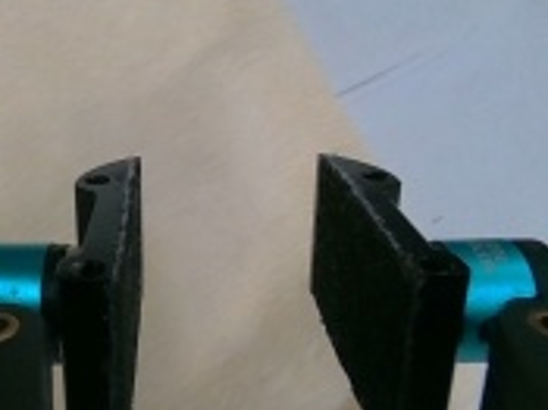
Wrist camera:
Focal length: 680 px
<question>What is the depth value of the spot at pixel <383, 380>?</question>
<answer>0.089 meters.</answer>
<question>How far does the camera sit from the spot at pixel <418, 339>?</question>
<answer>0.081 meters.</answer>
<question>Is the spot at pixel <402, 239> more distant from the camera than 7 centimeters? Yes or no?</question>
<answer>Yes.</answer>
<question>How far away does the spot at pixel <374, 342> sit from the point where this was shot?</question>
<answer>0.091 meters.</answer>
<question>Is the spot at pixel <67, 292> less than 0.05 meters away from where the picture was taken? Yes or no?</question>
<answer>No.</answer>
